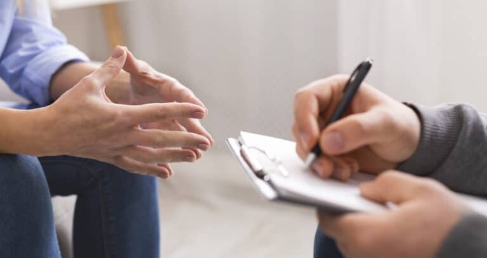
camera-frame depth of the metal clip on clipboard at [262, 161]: 87 cm
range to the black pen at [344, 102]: 86 cm
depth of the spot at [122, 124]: 100 cm
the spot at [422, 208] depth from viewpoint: 72 cm
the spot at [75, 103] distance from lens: 99 cm
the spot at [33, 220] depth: 103 cm
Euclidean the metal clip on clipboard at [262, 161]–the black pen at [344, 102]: 11 cm
